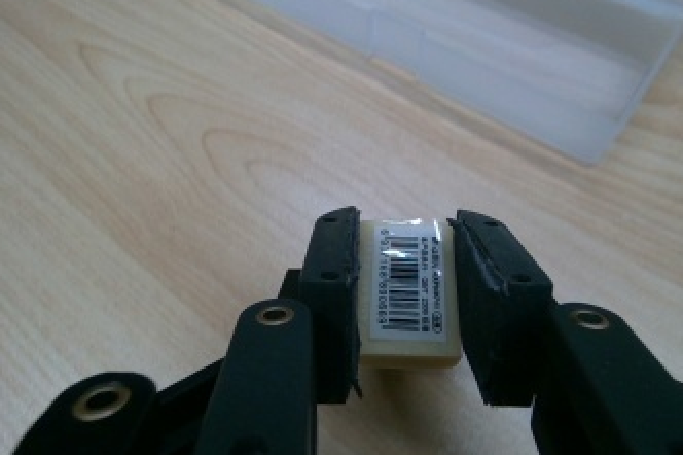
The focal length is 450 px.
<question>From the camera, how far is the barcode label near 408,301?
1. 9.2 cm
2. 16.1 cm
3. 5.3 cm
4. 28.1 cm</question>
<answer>1</answer>
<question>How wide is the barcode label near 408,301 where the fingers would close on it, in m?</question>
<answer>0.014 m</answer>
